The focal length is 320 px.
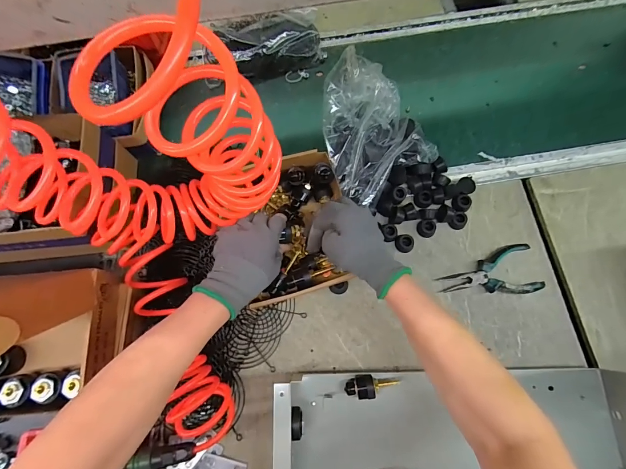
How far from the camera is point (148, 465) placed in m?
0.382

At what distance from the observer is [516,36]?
64.9 centimetres

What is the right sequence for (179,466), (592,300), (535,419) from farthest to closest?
1. (592,300)
2. (179,466)
3. (535,419)

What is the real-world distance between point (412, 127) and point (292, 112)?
220mm

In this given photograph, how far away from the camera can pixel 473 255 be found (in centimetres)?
52.9

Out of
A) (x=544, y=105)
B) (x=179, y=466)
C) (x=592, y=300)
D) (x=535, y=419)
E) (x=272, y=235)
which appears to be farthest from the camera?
(x=544, y=105)

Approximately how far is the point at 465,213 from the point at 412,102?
0.236 metres

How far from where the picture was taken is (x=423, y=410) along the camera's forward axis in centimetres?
45.8

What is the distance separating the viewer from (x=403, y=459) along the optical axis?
450 mm

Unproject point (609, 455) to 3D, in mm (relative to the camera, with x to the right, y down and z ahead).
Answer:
(407, 303, 440)

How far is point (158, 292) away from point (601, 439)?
0.637m

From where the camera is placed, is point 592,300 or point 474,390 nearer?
point 474,390

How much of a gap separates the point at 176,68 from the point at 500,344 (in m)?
0.552

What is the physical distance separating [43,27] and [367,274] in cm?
34.6

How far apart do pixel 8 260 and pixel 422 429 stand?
0.696 metres

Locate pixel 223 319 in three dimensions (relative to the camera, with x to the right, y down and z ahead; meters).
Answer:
(-0.099, 0.094, 0.355)

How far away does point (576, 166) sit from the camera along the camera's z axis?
569mm

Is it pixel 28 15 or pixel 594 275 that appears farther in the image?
pixel 594 275

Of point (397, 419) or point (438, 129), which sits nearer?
point (397, 419)

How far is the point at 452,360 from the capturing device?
0.313m

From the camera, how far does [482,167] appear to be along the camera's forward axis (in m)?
0.569

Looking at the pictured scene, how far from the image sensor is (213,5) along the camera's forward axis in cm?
22.8

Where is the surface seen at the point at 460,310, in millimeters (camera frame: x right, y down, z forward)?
(235, 120, 511)
